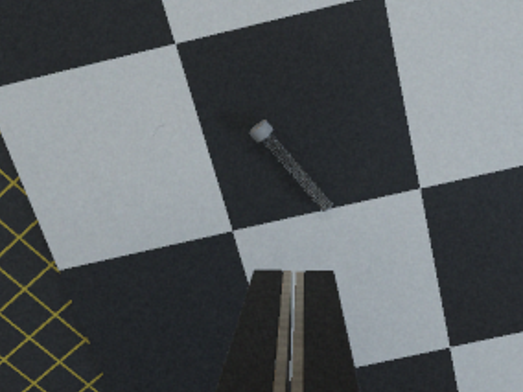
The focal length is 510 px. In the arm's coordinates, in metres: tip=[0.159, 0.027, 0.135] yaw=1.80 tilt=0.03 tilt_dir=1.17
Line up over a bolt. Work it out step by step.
Bolt: pixel (290, 162)
Going straight down, the gripper lands at: (293, 184)
Offset right in the picture ≈ -0.001 m
Offset up in the picture ≈ 0.008 m
Picture right, in the arm's axes = (cos(yaw), sin(yaw)) = (cos(1.80), sin(1.80)) = (-0.227, 0.974)
Picture up, in the arm's axes = (-sin(yaw), cos(yaw)) = (-0.974, -0.227)
Move = offset right · picture right + offset up · picture up = -0.001 · (-0.227, 0.974) + 0.008 · (-0.974, -0.227) = (-0.008, -0.003) m
Goal = tip + move = (0.159, 0.027) + (-0.008, -0.003) = (0.151, 0.024) m
Distance to move = √((-0.008)² + (-0.003)²) = 0.009 m
Already lined up (within 0.02 m)? 0.009 < 0.02, so yes
